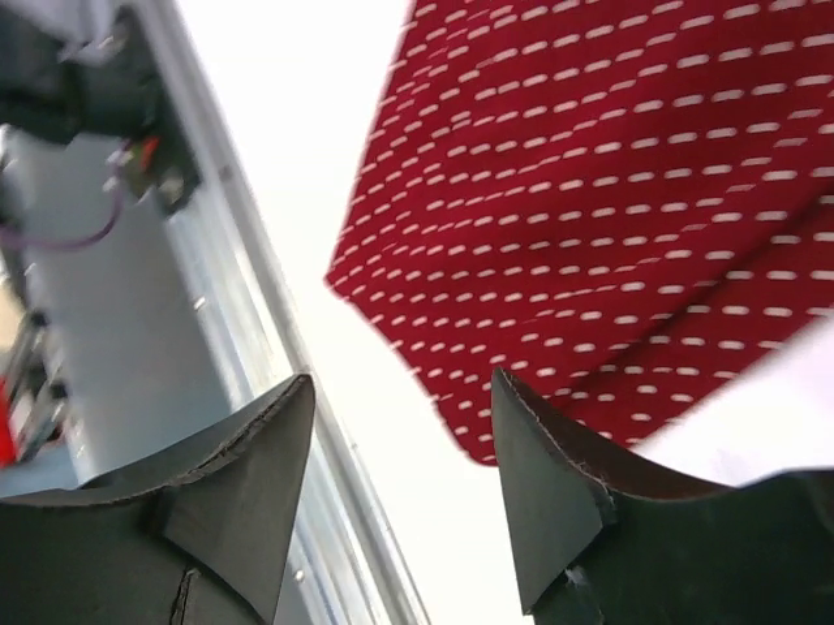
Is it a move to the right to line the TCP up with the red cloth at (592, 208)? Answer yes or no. Yes.
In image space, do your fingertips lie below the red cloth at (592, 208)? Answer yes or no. Yes.
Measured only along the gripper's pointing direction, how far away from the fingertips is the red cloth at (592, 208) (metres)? 0.082 metres.
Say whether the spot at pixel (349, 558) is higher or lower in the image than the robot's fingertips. Lower.
